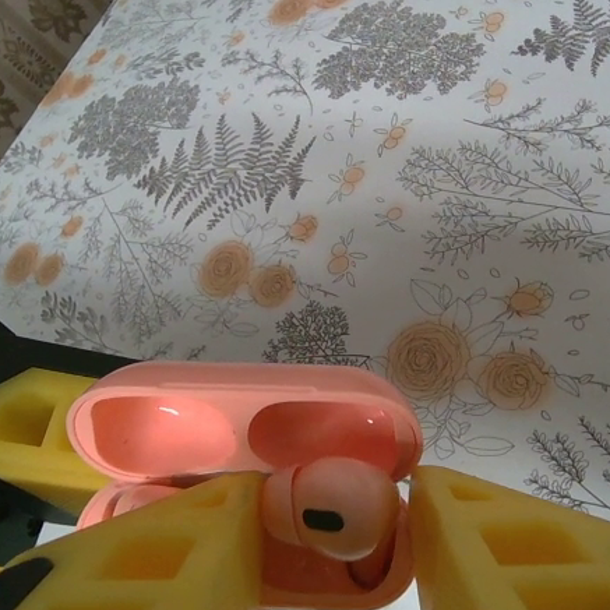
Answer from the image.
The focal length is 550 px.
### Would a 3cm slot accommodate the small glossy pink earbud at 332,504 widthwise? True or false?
true

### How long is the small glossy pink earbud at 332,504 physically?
It measures roughly 2.2cm.

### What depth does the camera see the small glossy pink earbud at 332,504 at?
Looks like 8.2cm.

